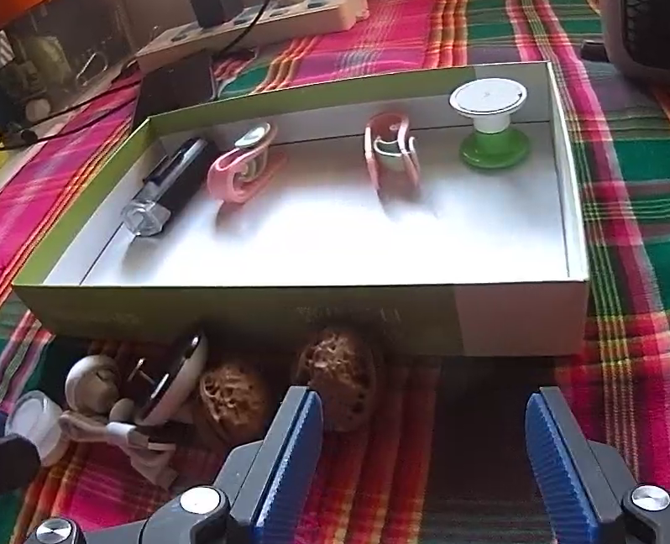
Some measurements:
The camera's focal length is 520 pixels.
Question: What depth does the camera see the spot at pixel (643, 156) at? Use a full sentence.
Answer: Looking through the camera, the spot at pixel (643, 156) is about 20.8 cm away.

Question: So which is further, the spot at pixel (304, 518) or the spot at pixel (59, 351)? Use a full sentence.
Answer: Comparing how far the spot at pixel (304, 518) and the spot at pixel (59, 351) are from the camera, the farther is the spot at pixel (59, 351).

Question: Is the spot at pixel (569, 316) located more distant from the camera compared to the spot at pixel (390, 101)? Reply YES or NO.
Answer: NO.

